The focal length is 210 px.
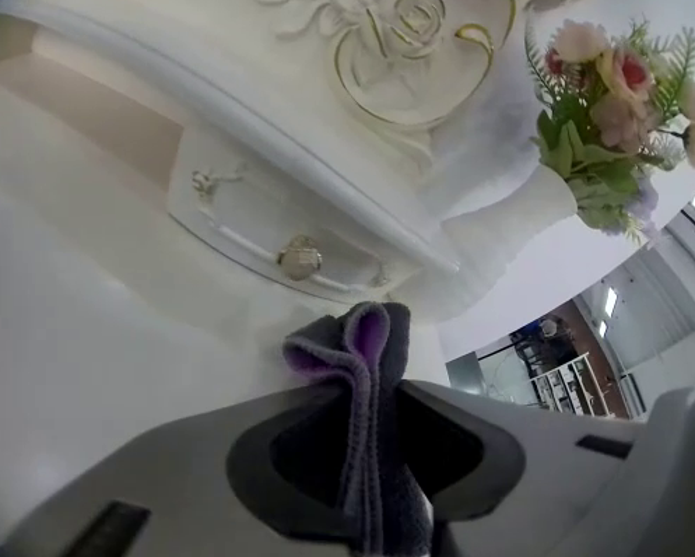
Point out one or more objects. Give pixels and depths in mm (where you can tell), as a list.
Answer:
- drawer knob (298,258): 107 mm
- cream tabletop (48,333)

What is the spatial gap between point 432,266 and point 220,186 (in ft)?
0.423

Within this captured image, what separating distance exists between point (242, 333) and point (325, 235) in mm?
71

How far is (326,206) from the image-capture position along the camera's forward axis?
98mm

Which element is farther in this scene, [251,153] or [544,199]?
[544,199]

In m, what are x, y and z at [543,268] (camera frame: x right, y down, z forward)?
(0.422, -0.021, 0.345)

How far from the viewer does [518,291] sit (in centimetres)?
40.7

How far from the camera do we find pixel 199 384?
0.084 metres

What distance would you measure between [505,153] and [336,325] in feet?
0.828

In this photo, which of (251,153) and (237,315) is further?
(237,315)

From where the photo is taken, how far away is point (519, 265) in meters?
0.340

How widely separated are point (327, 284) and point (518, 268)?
40.8cm

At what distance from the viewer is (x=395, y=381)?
0.312ft

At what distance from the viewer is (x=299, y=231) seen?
0.360ft

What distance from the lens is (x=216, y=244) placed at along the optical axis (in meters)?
0.120

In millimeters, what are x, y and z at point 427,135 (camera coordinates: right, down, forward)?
(74, -139, 170)

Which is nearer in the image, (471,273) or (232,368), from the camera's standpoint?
(232,368)

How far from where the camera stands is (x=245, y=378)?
3.89 inches
